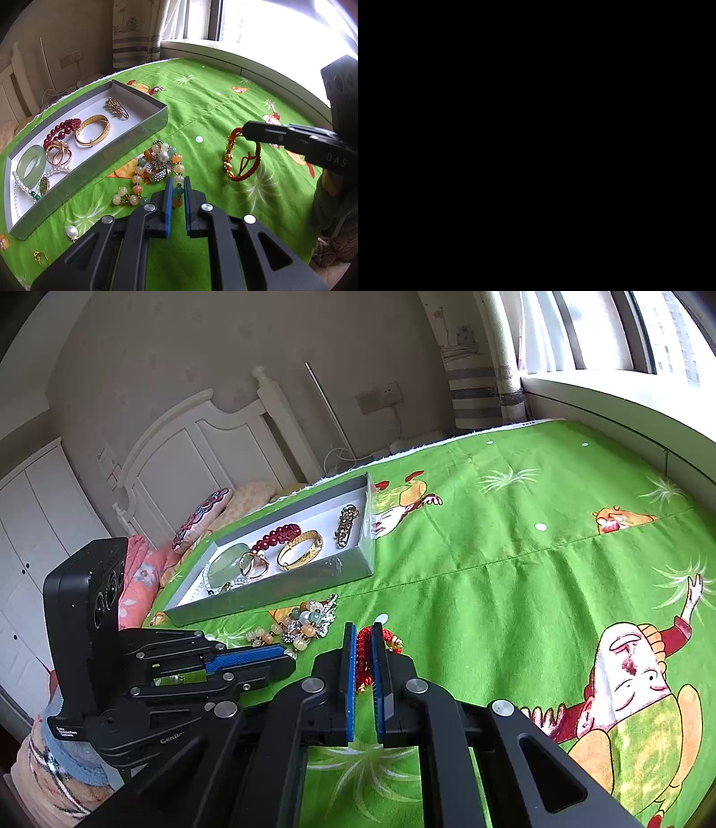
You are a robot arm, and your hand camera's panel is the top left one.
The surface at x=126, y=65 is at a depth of 64.4 cm.
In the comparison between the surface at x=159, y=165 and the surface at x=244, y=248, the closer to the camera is the surface at x=244, y=248.
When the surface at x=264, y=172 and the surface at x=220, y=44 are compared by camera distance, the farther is the surface at x=220, y=44.
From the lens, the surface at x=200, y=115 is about 21.1 cm away.
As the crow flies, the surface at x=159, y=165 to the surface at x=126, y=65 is 75.0 cm.
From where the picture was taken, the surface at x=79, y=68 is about 66.0 cm away.
